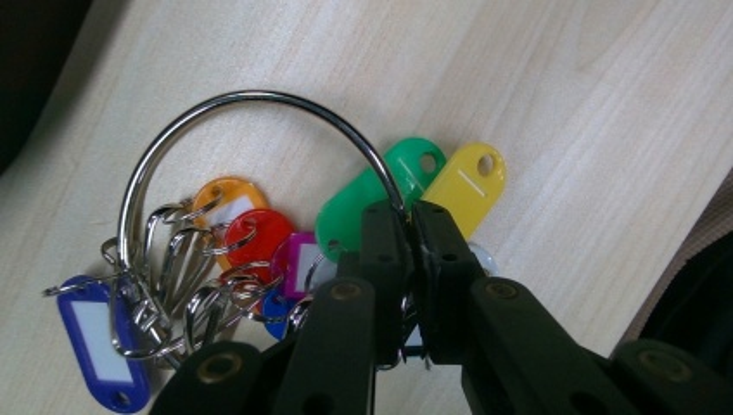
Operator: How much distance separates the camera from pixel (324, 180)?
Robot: about 0.118 m
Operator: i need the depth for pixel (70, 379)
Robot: about 0.118 m
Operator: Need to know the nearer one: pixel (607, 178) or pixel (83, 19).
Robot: pixel (83, 19)
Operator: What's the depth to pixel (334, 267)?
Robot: about 0.102 m
